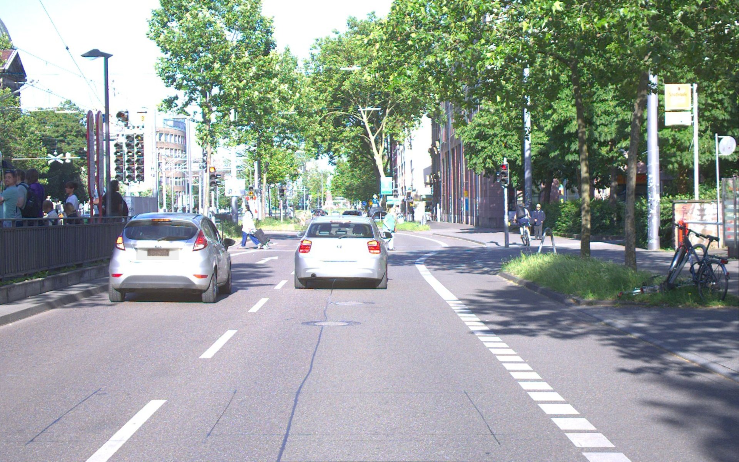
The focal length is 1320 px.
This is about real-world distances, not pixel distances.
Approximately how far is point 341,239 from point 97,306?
18.0 ft

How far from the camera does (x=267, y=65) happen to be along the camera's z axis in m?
55.7

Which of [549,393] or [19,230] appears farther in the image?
[19,230]

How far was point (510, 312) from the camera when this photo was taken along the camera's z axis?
2022cm

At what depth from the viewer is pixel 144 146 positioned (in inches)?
1778

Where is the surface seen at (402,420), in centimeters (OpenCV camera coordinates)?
(26, 142, 973)

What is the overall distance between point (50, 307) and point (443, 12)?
11.6 meters

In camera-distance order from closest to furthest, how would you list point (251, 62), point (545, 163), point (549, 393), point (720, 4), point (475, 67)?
point (549, 393)
point (720, 4)
point (475, 67)
point (251, 62)
point (545, 163)

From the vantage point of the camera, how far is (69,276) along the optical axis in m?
22.5

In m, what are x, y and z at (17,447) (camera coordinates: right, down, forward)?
(-2.29, 1.44, 8.65)

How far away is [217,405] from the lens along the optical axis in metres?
10.6

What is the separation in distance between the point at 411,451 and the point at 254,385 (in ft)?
11.2

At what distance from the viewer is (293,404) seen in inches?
418

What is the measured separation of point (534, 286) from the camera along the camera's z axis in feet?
88.7

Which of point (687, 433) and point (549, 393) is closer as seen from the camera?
point (687, 433)

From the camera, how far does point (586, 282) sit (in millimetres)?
22696

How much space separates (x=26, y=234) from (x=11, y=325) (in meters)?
3.66

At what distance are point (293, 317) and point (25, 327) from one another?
3921 mm

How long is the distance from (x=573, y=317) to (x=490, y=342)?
13.3ft

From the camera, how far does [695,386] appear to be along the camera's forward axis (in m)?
11.8

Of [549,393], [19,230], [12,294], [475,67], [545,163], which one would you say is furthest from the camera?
[545,163]

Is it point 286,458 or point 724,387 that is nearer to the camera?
point 286,458

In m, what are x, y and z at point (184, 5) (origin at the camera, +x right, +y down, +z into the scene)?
(-7.68, -9.27, 55.64)
